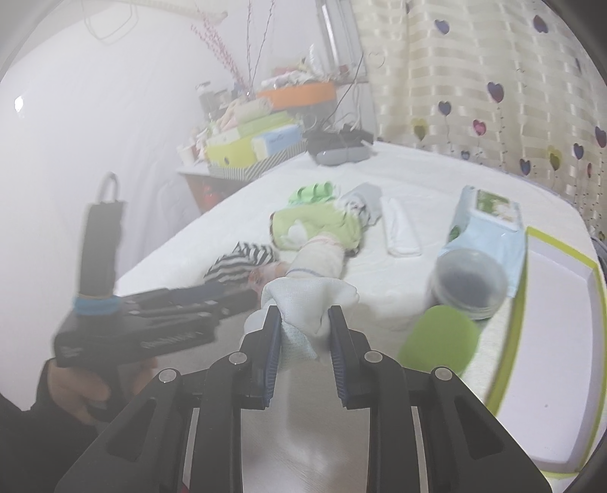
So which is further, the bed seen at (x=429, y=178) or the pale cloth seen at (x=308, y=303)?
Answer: the bed
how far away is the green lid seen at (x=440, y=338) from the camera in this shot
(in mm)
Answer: 122 millimeters
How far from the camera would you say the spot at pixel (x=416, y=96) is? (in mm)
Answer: 512 millimeters
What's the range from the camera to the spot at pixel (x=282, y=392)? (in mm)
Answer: 171 millimeters
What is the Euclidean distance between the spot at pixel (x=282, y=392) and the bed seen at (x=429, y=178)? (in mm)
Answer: 431 millimeters
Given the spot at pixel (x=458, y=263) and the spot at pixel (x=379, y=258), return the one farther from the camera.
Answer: the spot at pixel (x=379, y=258)
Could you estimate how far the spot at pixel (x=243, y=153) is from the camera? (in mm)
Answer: 603 millimeters
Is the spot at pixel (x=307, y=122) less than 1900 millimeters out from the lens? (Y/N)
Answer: Y
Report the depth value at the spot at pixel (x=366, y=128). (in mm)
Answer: 762 millimeters
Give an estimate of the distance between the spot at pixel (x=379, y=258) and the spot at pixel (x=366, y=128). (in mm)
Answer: 703 millimeters
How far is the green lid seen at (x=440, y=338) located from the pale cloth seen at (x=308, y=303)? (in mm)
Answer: 89 millimeters
